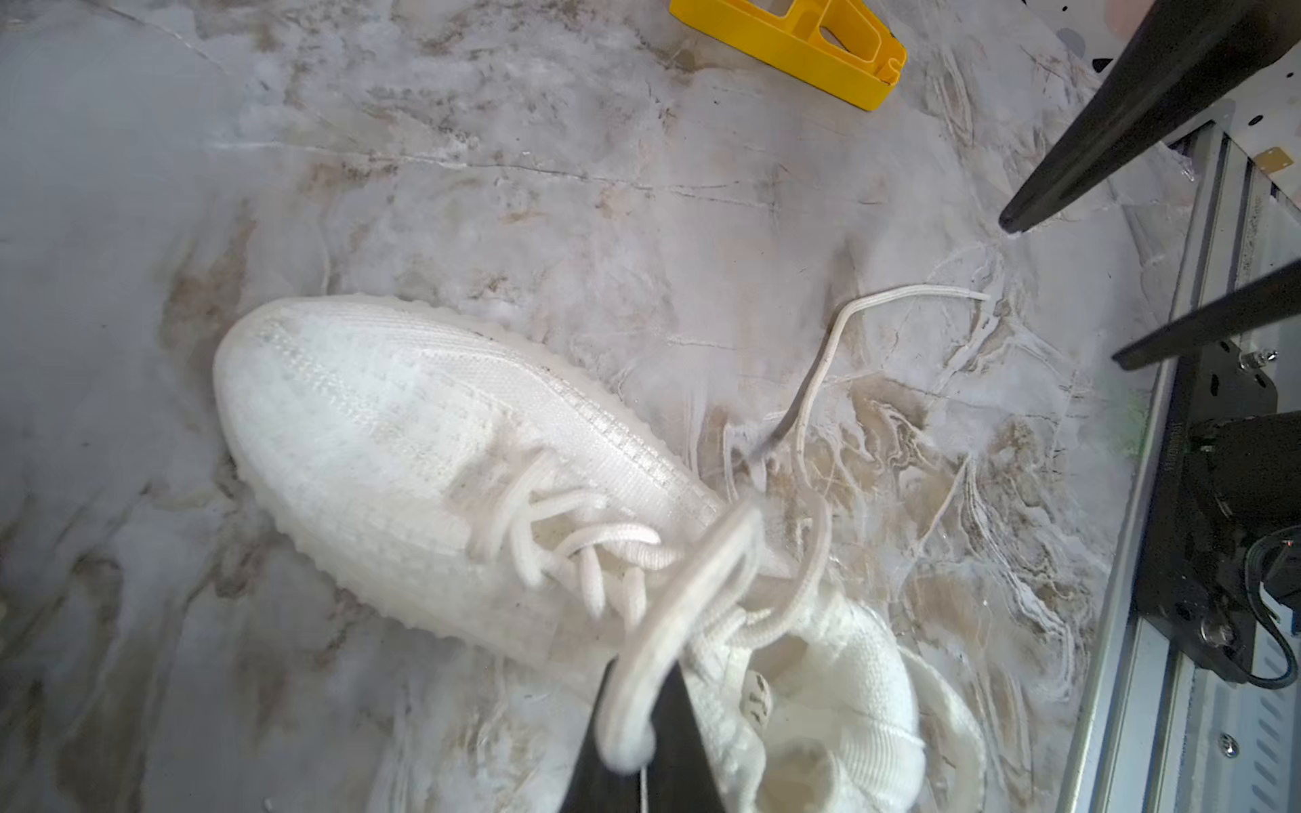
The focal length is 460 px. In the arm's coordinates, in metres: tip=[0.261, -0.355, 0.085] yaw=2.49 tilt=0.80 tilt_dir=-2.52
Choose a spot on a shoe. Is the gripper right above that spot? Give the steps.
Shoe: pixel (427, 444)
Going straight down, the gripper lands at: (585, 636)
Offset right in the image ≈ -0.052 m
Offset up in the image ≈ 0.051 m
Image right, in the arm's axes = (cos(yaw), sin(yaw)) = (cos(2.49), sin(2.49)) = (-0.795, 0.606)
Image up, in the arm's axes = (-sin(yaw), cos(yaw)) = (-0.606, -0.795)
Move = offset right * image right + offset up * image up = -0.052 * (-0.795, 0.606) + 0.051 * (-0.606, -0.795) = (0.010, -0.072) m
New position = tip + move = (0.261, -0.355) + (0.010, -0.072) = (0.271, -0.427) m
Distance to move = sqrt(0.010^2 + (-0.072)^2) = 0.073 m
Lined up (within 0.02 m)? 0.073 >= 0.02, so no
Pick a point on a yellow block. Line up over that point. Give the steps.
Yellow block: pixel (856, 72)
Going straight down, the gripper lands at: (585, 636)
Offset right in the image ≈ 0.135 m
Offset up in the image ≈ 0.264 m
Image right, in the arm's axes = (cos(yaw), sin(yaw)) = (cos(2.49), sin(2.49)) = (-0.795, 0.606)
Image up, in the arm's axes = (-sin(yaw), cos(yaw)) = (-0.606, -0.795)
Move = offset right * image right + offset up * image up = 0.135 * (-0.795, 0.606) + 0.264 * (-0.606, -0.795) = (-0.267, -0.128) m
New position = tip + move = (0.261, -0.355) + (-0.267, -0.128) = (-0.006, -0.483) m
Distance to move = sqrt((-0.267)^2 + (-0.128)^2) = 0.296 m
Already lined up (within 0.02 m)? 0.296 >= 0.02, so no
